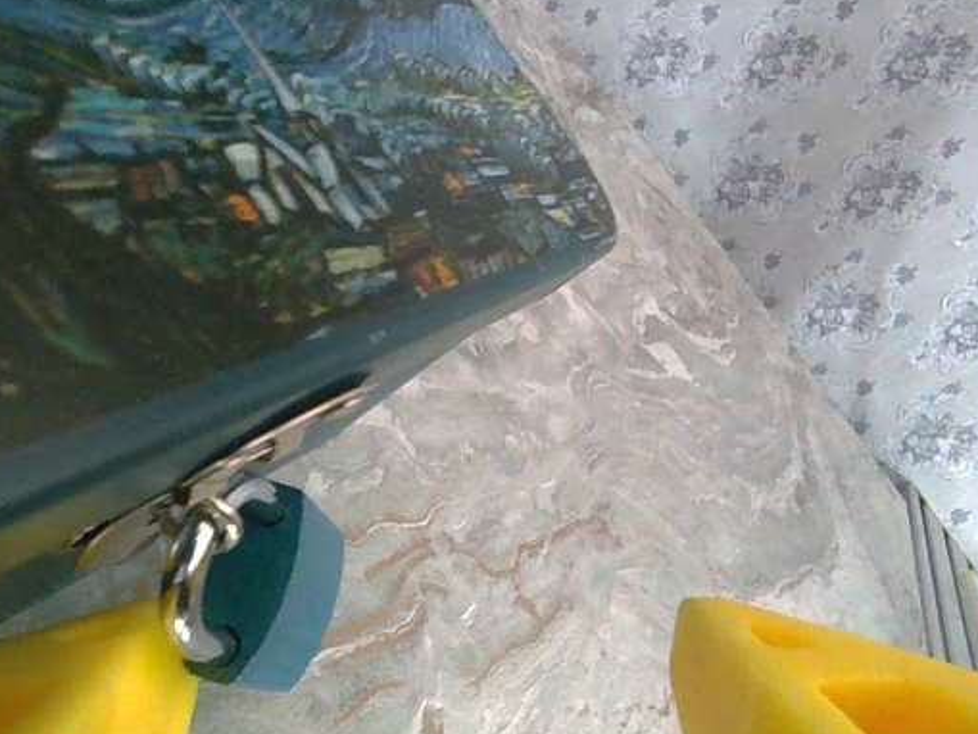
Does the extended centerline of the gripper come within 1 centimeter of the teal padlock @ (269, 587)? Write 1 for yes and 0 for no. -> 0
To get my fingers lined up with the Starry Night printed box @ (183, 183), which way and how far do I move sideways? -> Left by 1.8 centimeters.
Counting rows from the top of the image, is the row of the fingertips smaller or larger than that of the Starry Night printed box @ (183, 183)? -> Larger.
